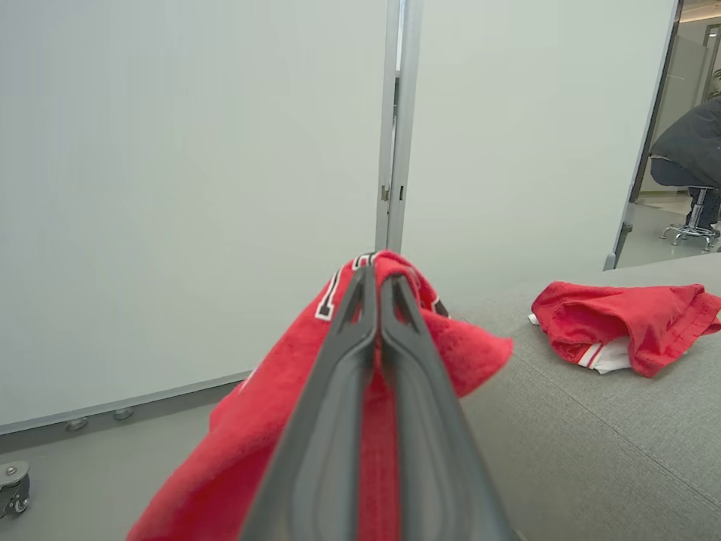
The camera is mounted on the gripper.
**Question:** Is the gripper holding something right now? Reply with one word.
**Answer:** Yes

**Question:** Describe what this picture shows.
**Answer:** A dark gripper holds up a piece of red fabric with white and black markings, while another red and white cloth lies on a grey surface in front of large pale panels.

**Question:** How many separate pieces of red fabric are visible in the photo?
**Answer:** There are two pieces of red fabric.

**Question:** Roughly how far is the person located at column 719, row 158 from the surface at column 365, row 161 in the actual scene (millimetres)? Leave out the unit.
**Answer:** 2460

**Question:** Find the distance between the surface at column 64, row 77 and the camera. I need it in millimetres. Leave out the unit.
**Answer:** 551

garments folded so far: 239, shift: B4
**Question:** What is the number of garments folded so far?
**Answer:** 239 garments have been folded so far.

